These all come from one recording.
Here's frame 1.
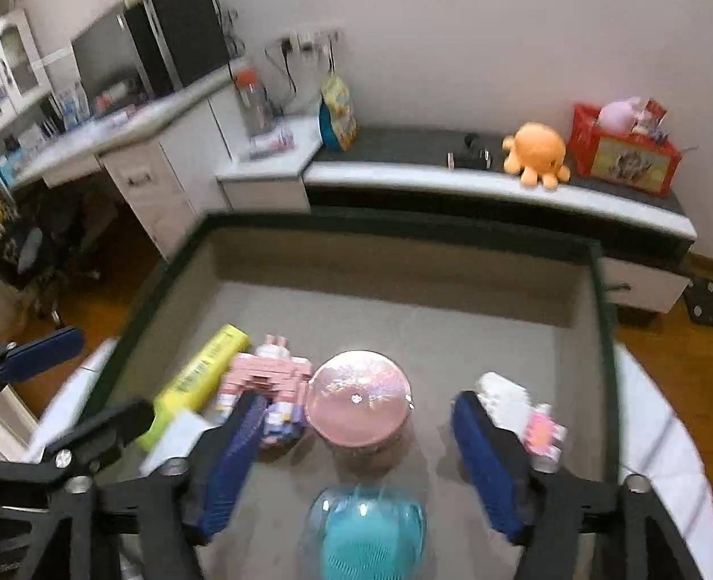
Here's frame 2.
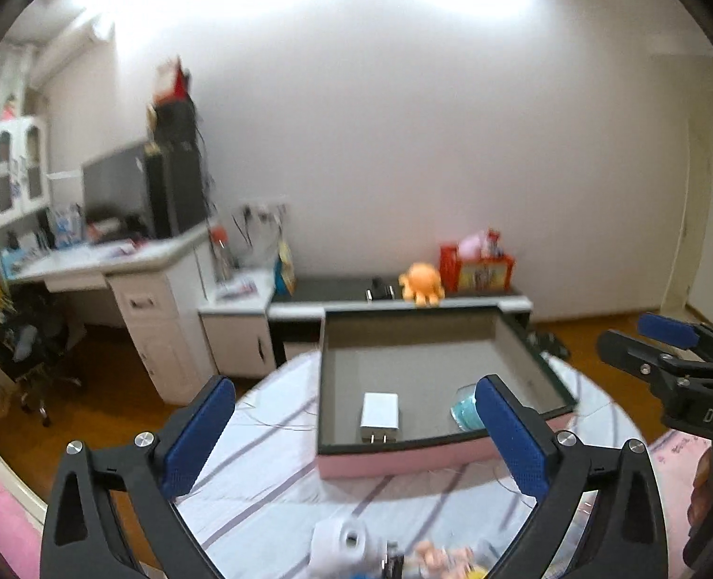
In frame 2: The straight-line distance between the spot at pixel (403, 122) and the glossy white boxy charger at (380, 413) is 1236 mm.
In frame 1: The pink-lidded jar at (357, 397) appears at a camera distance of 139 mm.
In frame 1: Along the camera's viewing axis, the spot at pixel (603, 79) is 722 mm out.
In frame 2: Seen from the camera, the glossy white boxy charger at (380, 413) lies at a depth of 284 mm.
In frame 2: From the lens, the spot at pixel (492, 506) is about 194 mm away.
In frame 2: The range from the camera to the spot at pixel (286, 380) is 364 mm.
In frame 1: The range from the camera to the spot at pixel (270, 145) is 1025 mm.
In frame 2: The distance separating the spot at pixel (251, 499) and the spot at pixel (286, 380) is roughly 176 mm.
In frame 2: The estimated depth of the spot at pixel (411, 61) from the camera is 1004 mm.
